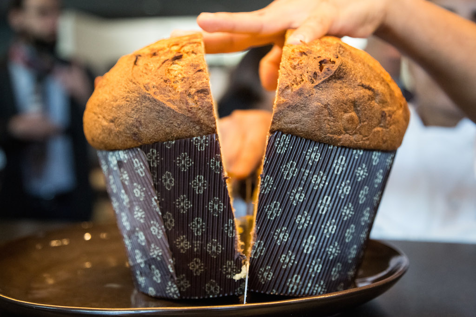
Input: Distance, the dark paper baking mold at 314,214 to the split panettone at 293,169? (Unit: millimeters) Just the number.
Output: 37
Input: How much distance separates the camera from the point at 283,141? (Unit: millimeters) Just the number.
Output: 404
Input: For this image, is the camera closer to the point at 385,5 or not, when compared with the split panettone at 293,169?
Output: no
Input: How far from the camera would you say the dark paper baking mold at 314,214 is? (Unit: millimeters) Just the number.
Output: 425
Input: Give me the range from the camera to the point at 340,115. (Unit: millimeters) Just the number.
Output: 410
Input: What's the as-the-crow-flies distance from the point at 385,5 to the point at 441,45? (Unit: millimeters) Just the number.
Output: 56
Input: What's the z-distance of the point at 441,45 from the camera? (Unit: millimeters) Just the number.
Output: 505
